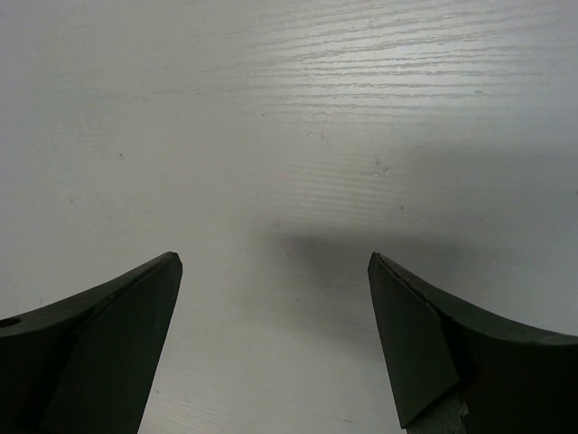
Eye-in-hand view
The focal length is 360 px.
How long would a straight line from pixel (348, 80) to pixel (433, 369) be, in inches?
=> 6.0 inches.
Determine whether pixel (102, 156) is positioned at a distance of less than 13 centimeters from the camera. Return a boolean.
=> False
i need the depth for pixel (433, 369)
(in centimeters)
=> 8.5 centimeters.
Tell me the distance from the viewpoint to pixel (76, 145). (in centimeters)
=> 26.9 centimeters.
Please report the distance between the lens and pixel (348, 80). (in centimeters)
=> 18.9 centimeters.
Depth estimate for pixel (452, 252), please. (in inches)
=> 7.6 inches.
